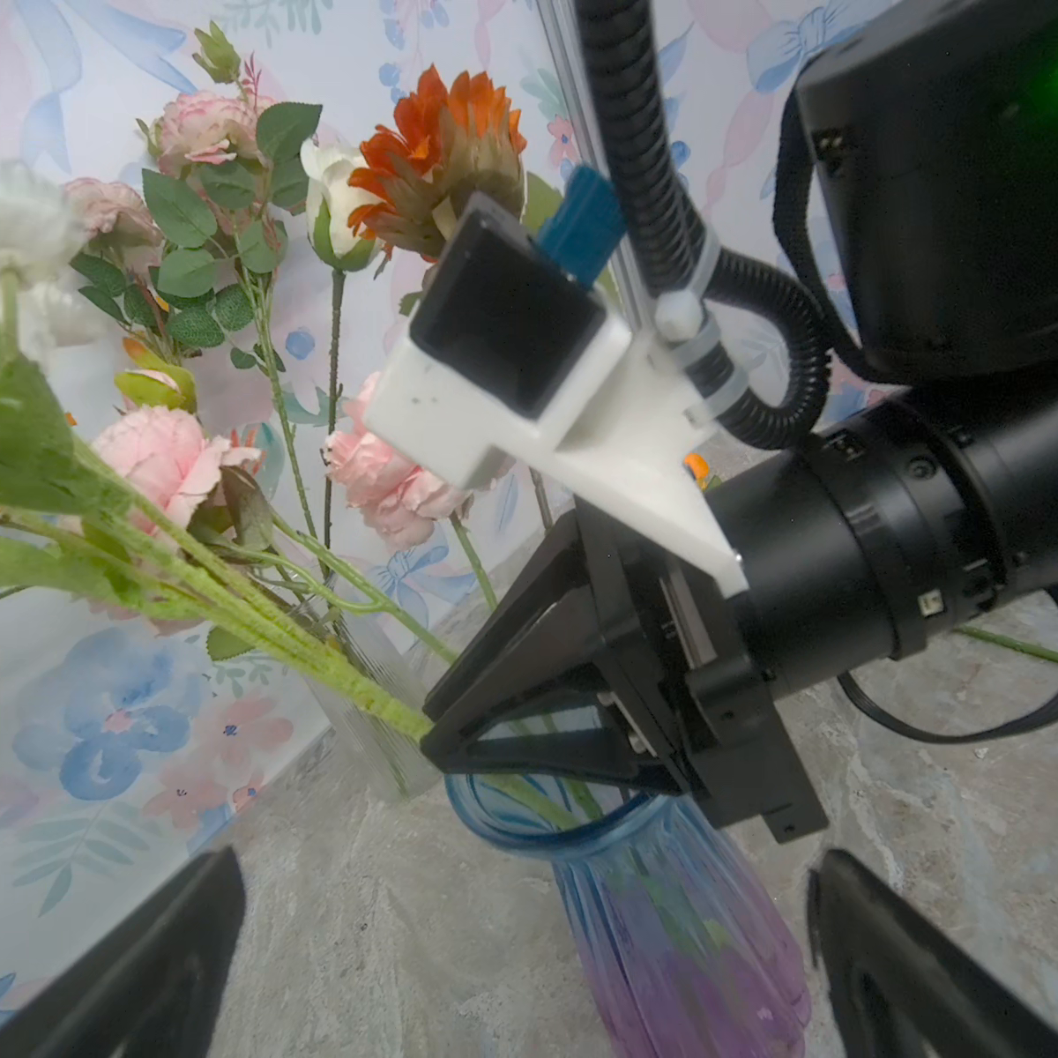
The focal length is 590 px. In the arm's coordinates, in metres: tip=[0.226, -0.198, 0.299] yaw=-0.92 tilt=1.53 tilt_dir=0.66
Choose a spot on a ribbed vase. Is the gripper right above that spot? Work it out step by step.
Ribbed vase: pixel (685, 935)
Spot straight below the gripper: below the image
Offset right in the image ~ 0.003 m
Offset up in the image ~ 0.078 m
Image right, in the arm's axes = (cos(yaw), sin(yaw)) = (cos(-0.92), sin(-0.92)) = (0.606, -0.796)
Image up, in the arm's axes = (-sin(yaw), cos(yaw)) = (0.796, 0.606)
Move = offset right * image right + offset up * image up = 0.003 * (0.606, -0.796) + 0.078 * (0.796, 0.606) = (0.064, 0.045) m
Target = tip + move = (0.226, -0.198) + (0.064, 0.045) = (0.290, -0.153) m
Length of the move = sqrt(0.064**2 + 0.045**2) = 0.078 m
Lined up (within 0.02 m)? 0.078 >= 0.02, so no
